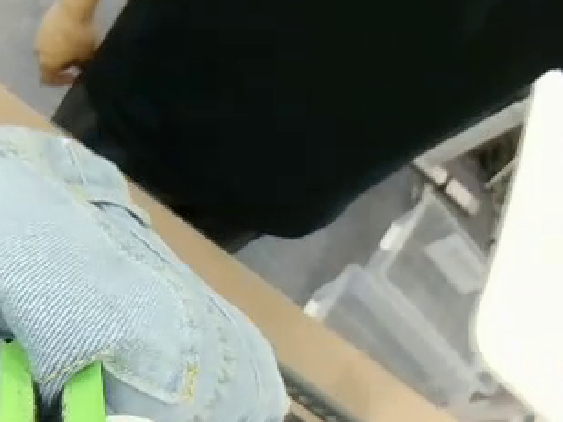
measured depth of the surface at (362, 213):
78 inches
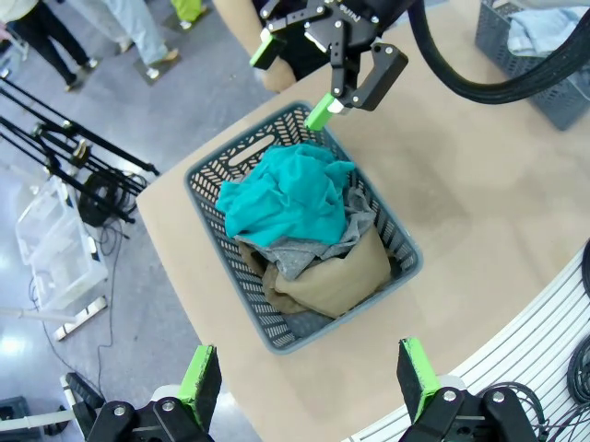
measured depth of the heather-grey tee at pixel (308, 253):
16 inches
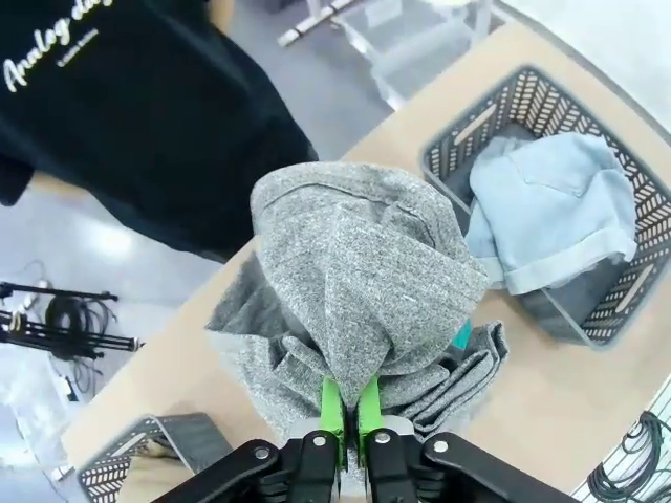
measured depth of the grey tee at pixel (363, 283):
5 inches
